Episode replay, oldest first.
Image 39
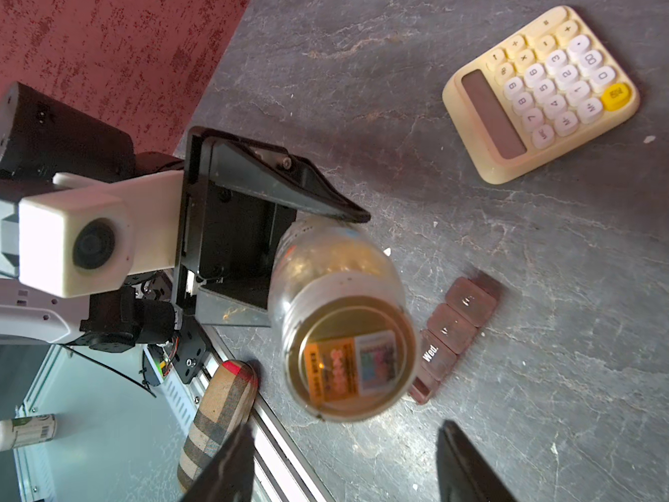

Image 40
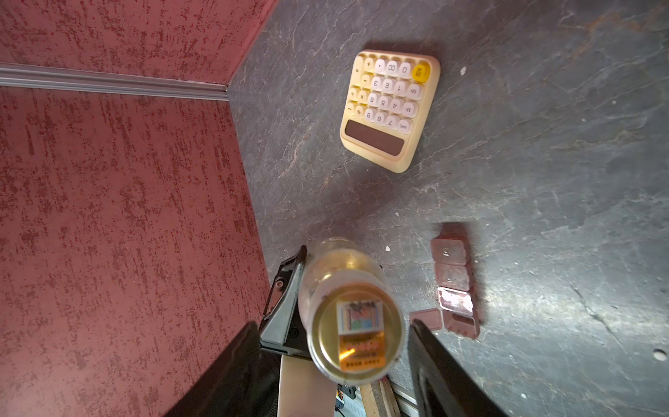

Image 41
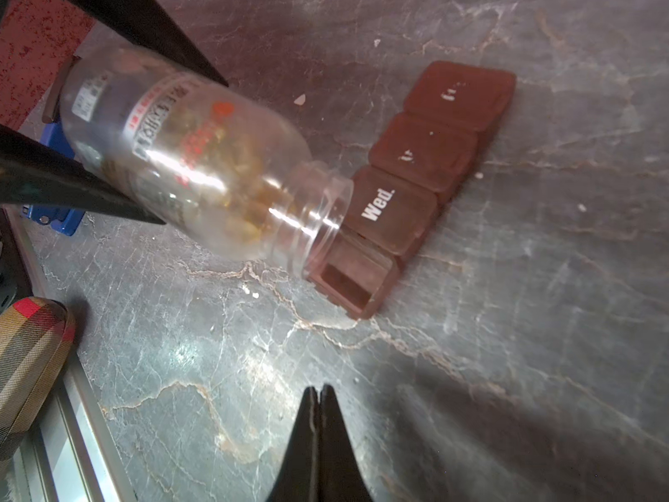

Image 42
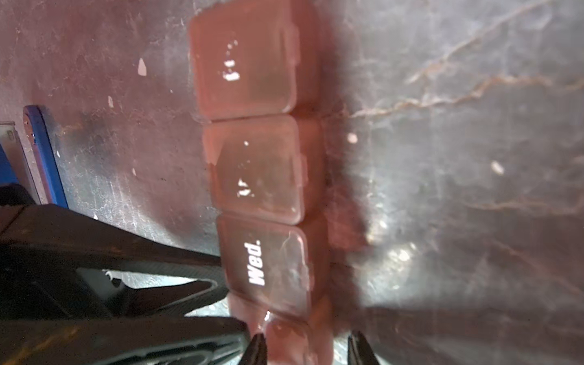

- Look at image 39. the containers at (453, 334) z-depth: 30.5 centimeters.
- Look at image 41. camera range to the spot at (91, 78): 8.0 centimeters.
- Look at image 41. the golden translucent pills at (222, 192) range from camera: 7.6 centimeters.
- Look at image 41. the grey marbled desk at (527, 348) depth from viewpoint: 11.0 centimeters.
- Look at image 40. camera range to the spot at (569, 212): 21.1 centimeters.
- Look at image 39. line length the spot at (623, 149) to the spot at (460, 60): 18.6 centimeters.
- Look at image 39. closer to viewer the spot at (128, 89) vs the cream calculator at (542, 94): The cream calculator at (542, 94).
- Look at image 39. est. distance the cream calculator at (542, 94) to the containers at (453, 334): 21.7 centimeters.
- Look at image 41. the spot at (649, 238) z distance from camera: 10.7 centimeters.
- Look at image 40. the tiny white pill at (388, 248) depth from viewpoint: 37.4 centimeters.
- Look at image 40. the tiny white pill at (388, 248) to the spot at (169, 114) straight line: 72.7 centimeters.
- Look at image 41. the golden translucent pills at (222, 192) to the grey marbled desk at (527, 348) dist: 11.7 centimeters.
